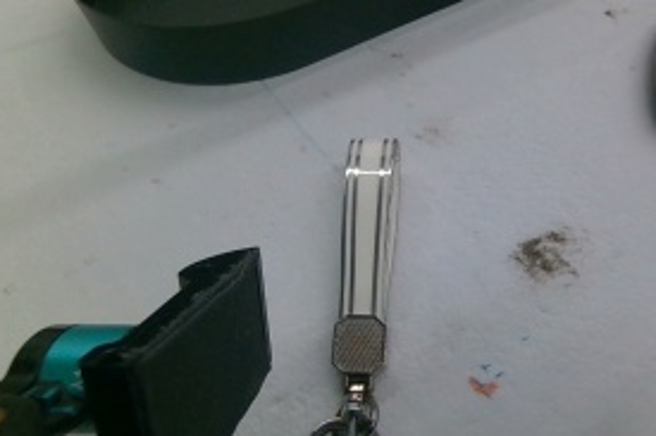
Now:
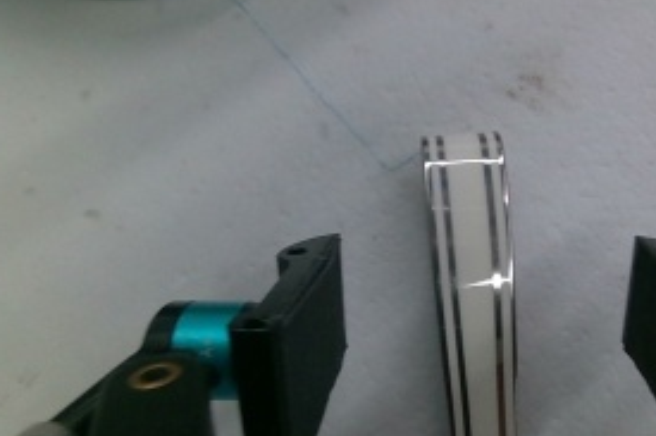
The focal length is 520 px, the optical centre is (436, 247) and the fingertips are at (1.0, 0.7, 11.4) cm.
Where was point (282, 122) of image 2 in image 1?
[279, 144]
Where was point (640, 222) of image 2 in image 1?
[491, 204]
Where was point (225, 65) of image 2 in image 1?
[253, 117]
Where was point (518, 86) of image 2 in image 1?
[423, 133]
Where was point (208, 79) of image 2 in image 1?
[241, 123]
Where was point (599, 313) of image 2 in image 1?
[457, 250]
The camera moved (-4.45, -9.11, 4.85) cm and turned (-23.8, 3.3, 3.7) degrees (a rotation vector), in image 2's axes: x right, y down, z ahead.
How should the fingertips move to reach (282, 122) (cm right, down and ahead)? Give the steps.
Match in image 1: (279, 144)
Lens distortion: small
Corrected for the turn = (279, 144) rotated by (23.8, -3.3, -3.7) degrees = (195, -108)
Disparity in y = -108 − 122 = -230 px
Pixels from centre = -108 − 247 = -355 px
Depth = (focal length × move down − pixels from centre × move ahead) ÷ disparity = (520 × (-9.11) − (-355) × 4.85) ÷ (-230) = (-4737.2 − (-1721.75)) ÷ (-230) = -3015.45 ÷ (-230) = 13.1 cm
Right of the camera = (x − centre x) × depth ÷ focal length = (282 − 436) × 13.1 ÷ 520 = -3.9 cm
Down from the camera = (y − centre y) × depth ÷ focal length = (122 − 247) × 13.1 ÷ 520 = -3.1 cm
Offset = (right, down, depth) − fingertips = (-3.9, -3.1, 13.1) − (1.0, 0.7, 11.4) = (-4.9, -3.8, 1.7) cm
Between the fingers? no
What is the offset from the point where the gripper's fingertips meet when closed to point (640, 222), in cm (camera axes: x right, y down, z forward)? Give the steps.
Match in image 1: (491, 204)
Lens distortion: small
Corrected for the turn = (491, 204) rotated by (23.8, -3.3, -3.7) degrees = (455, -38)
Disparity in y = -38 − 222 = -260 px
Pixels from centre = -38 − 247 = -285 px
Depth = (focal length × move down − pixels from centre × move ahead) ÷ disparity = (520 × (-9.11) − (-285) × 4.85) ÷ (-260) = (-4737.2 − (-1382.25)) ÷ (-260) = -3354.95 ÷ (-260) = 12.9 cm
Right of the camera = (x − centre x) × depth ÷ focal length = (640 − 436) × 12.9 ÷ 520 = 5.1 cm
Down from the camera = (y − centre y) × depth ÷ focal length = (222 − 247) × 12.9 ÷ 520 = -0.6 cm
Offset = (right, down, depth) − fingertips = (5.1, -0.6, 12.9) − (1.0, 0.7, 11.4) = (4.1, -1.3, 1.5) cm
Between the fingers? no
